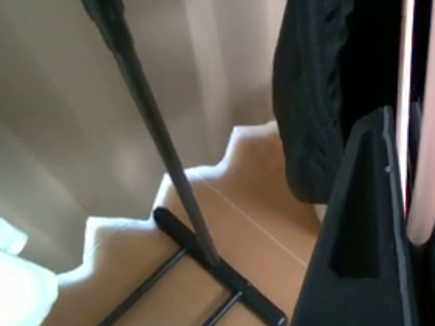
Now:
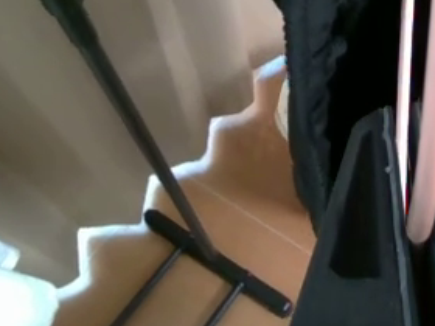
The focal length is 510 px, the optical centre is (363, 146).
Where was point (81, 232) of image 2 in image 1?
[90, 220]
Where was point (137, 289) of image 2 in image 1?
[137, 284]
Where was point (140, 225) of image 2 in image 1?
[148, 222]
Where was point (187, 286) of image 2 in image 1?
[186, 288]
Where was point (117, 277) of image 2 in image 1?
[119, 269]
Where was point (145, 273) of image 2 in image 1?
[146, 270]
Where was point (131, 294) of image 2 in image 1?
[130, 288]
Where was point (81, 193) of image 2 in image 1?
[95, 183]
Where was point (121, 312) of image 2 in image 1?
[118, 306]
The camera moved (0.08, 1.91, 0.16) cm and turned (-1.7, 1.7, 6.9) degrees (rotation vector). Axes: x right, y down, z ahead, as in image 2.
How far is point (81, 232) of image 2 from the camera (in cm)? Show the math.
Match in image 1: (90, 220)
Lens distortion: small
Corrected for the turn = (90, 220) rotated by (1.7, -1.7, -6.9) degrees = (82, 239)
Shift in y = 239 - 232 = 7 px, too small to triangulate
Depth: about 118.3 cm
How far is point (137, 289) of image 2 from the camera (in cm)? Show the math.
Match in image 1: (137, 284)
Lens distortion: small
Corrected for the turn = (137, 284) rotated by (1.7, -1.7, -6.9) degrees = (138, 297)
Shift in y = 297 - 289 = 8 px, too small to triangulate
Depth: about 112.8 cm
